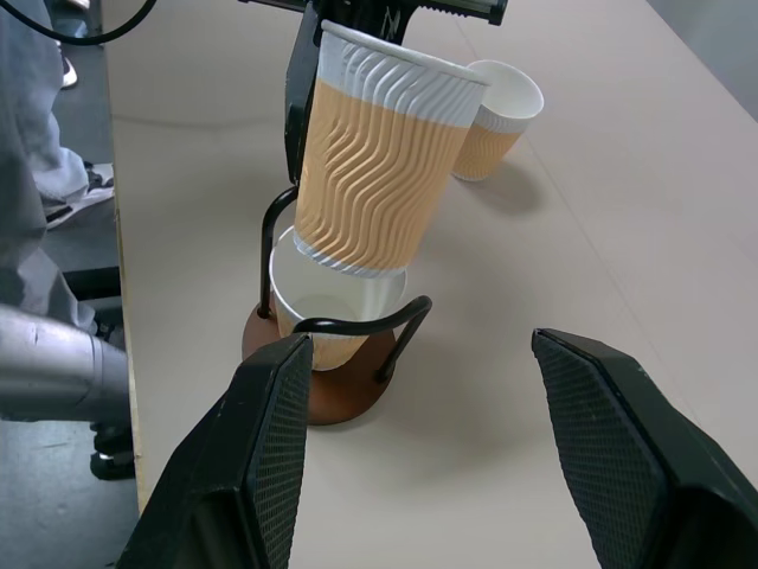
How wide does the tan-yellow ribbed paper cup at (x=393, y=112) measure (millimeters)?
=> Approx. 56 millimetres
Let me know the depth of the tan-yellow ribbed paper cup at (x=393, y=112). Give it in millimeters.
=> Approx. 155 millimetres
